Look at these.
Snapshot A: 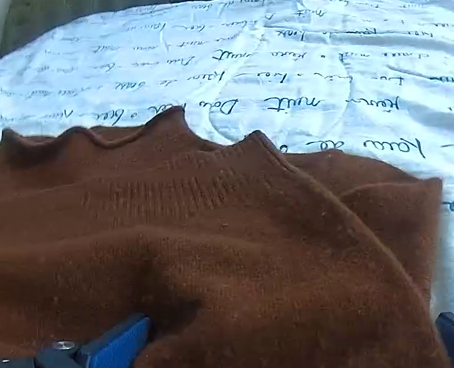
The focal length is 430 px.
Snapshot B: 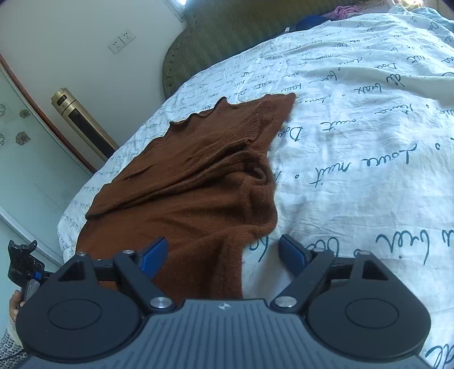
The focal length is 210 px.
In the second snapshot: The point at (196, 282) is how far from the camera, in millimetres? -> That's 142 mm.
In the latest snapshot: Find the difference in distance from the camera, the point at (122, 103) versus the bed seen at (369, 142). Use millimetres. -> Approximately 1017 mm.
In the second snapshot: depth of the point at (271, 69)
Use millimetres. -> Maybe 436 mm.
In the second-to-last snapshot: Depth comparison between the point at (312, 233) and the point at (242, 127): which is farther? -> The point at (242, 127) is further away.
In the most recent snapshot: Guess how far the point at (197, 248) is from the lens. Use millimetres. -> Roughly 149 mm.
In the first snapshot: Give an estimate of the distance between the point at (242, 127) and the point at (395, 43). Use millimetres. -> About 233 mm apart.
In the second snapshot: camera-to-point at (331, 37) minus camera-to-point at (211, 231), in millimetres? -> 198 mm farther.
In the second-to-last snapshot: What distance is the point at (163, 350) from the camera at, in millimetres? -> 120 mm.
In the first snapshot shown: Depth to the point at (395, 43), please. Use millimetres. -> Its depth is about 415 mm.
